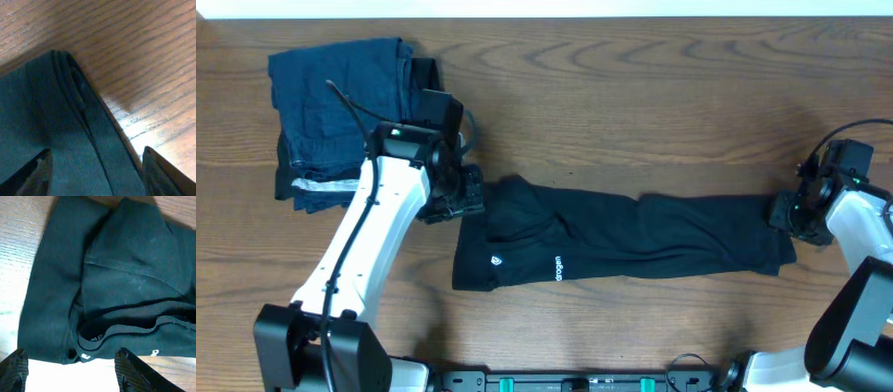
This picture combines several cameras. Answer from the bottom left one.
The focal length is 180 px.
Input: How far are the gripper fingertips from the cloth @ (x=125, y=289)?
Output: 4.7 inches.
